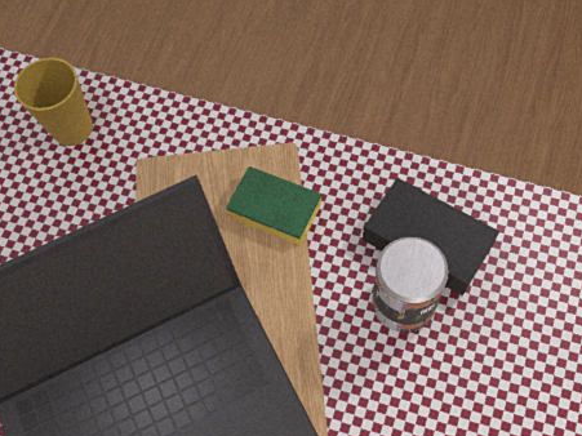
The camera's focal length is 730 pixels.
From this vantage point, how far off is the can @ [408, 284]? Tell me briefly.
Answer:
0.74 m, roughly.
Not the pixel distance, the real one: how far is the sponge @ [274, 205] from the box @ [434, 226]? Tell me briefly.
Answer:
About 0.19 m.
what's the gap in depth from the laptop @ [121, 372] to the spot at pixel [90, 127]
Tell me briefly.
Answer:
0.15 m more distance.
